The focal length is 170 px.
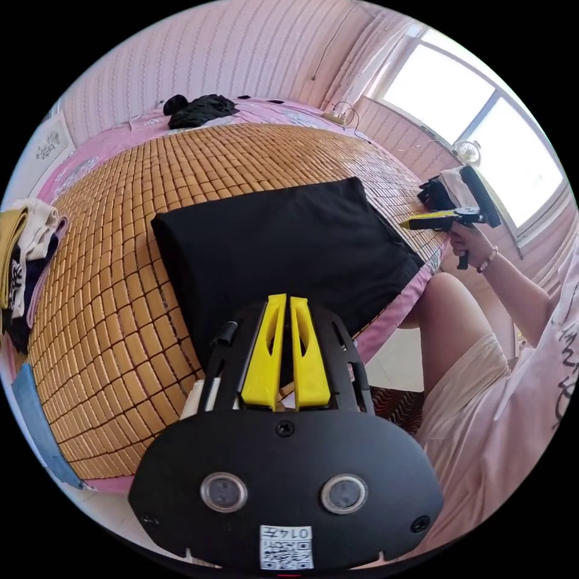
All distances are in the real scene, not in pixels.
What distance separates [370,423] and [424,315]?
0.444 metres

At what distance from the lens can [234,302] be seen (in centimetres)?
19.6

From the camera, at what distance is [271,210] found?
0.884 feet

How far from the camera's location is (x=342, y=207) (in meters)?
0.335

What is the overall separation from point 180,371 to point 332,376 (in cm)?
17.6

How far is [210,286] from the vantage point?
0.620ft

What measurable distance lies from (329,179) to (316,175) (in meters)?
0.036

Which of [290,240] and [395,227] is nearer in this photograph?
[290,240]

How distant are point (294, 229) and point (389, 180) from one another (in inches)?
24.17

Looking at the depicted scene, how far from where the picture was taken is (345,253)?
28.3cm

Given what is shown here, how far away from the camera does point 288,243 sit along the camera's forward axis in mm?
257

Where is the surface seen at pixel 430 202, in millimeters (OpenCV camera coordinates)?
(610, -413, 529)

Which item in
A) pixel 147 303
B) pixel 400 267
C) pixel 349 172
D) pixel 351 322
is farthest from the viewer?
pixel 349 172

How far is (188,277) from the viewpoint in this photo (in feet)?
0.601

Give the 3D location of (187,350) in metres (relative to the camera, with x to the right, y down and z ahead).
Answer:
(-0.119, 0.062, 0.168)

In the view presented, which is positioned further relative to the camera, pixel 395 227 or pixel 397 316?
pixel 395 227

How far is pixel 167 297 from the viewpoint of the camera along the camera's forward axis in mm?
180

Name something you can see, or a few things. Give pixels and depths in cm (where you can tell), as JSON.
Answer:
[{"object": "bamboo mat", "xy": [108, 289]}, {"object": "window", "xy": [470, 102]}, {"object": "black short sleeve", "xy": [283, 253], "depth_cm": 24.8}]
